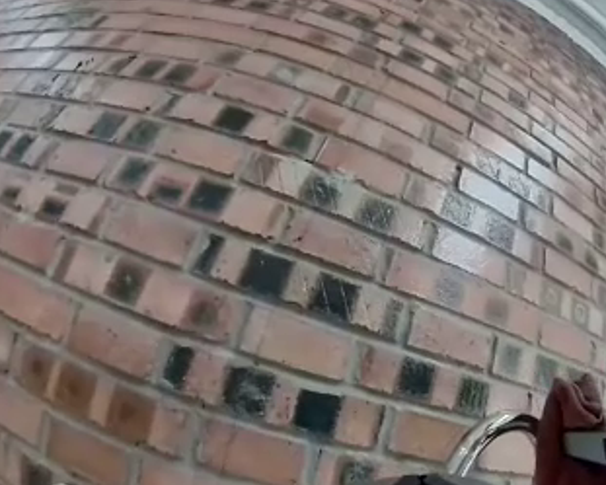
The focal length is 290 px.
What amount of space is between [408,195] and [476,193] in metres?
0.114

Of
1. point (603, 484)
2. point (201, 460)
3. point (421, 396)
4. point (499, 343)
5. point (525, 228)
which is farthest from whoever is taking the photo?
point (525, 228)

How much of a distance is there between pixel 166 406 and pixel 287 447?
130mm

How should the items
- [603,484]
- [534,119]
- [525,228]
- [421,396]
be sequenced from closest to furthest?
[603,484] < [421,396] < [525,228] < [534,119]

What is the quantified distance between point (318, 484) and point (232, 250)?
26.7 centimetres

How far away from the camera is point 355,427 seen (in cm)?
26.2

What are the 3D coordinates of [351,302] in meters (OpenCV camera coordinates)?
(0.052, 0.065, 0.322)

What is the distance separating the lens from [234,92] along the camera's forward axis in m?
0.454

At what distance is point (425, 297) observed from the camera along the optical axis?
326 millimetres

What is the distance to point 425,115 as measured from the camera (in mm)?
458

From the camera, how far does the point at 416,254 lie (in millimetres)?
351

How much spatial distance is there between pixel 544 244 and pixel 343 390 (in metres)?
0.390

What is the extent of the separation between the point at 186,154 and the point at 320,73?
0.785 ft

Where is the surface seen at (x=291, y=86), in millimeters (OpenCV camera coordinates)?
(-27, -234, 463)

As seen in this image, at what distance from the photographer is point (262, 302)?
1.055 feet

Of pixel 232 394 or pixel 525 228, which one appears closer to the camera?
pixel 232 394

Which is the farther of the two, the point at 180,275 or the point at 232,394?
the point at 180,275

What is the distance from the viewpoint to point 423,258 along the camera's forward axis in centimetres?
34.9

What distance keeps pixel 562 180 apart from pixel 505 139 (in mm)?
142

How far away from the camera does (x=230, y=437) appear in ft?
0.857

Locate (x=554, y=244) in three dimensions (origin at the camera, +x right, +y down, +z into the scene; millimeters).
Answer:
(397, -25, 373)

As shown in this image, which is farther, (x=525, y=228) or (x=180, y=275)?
(x=525, y=228)

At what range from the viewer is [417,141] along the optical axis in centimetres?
43.1
